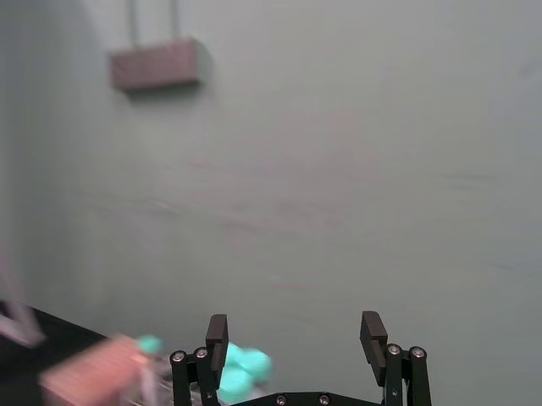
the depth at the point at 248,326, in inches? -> 24 in
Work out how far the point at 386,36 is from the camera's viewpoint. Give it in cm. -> 43 cm
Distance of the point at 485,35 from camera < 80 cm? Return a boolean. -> True
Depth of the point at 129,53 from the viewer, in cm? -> 57 cm
